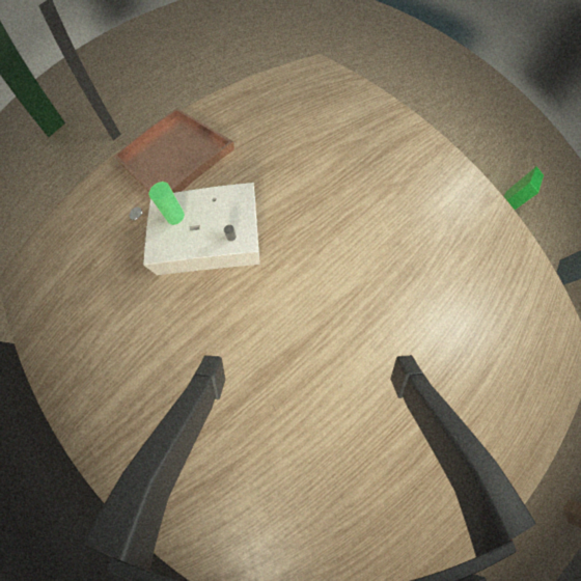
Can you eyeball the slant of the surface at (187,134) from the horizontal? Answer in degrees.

0

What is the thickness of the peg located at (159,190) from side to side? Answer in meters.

0.02

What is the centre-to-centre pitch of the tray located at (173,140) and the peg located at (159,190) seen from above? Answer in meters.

0.13

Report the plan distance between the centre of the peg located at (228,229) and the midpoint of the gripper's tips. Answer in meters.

0.13

